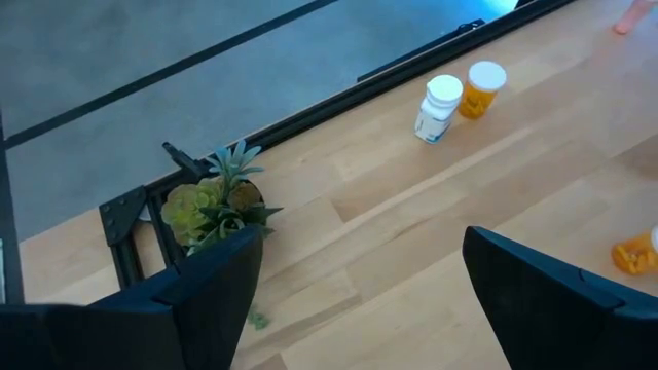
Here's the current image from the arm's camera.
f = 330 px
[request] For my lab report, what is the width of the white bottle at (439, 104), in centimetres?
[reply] 3.9 cm
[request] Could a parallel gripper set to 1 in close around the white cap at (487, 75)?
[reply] no
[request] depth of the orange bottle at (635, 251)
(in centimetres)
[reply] 35.1 cm
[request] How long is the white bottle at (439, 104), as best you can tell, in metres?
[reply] 0.088 m
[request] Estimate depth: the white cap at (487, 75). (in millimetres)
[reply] 414 mm
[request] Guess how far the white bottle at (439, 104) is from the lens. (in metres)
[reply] 0.390 m
